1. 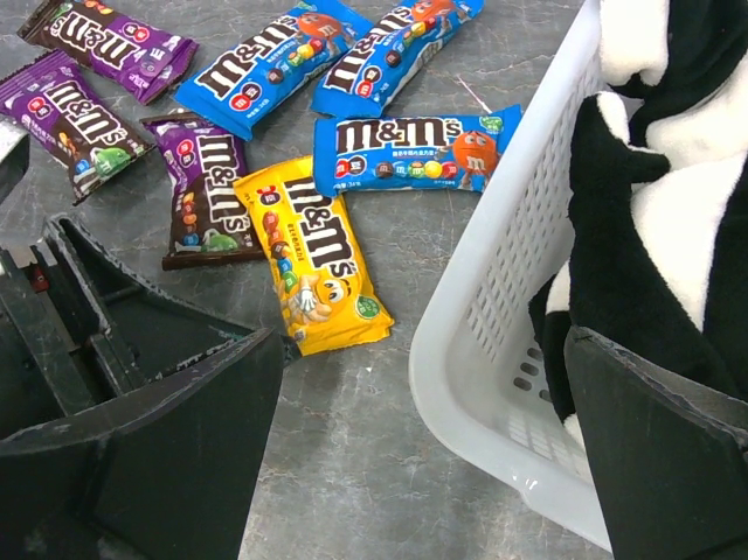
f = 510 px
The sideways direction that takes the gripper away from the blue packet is right.
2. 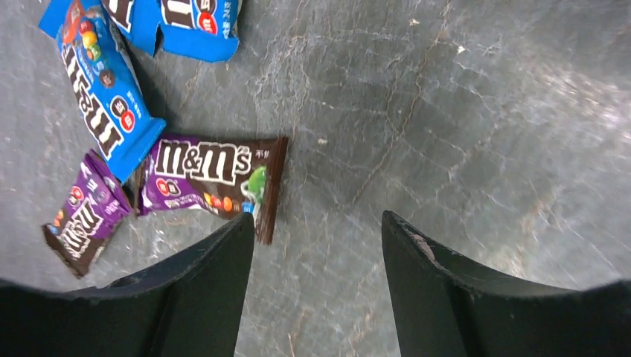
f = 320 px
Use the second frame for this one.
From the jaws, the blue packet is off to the left as seen in the photo.
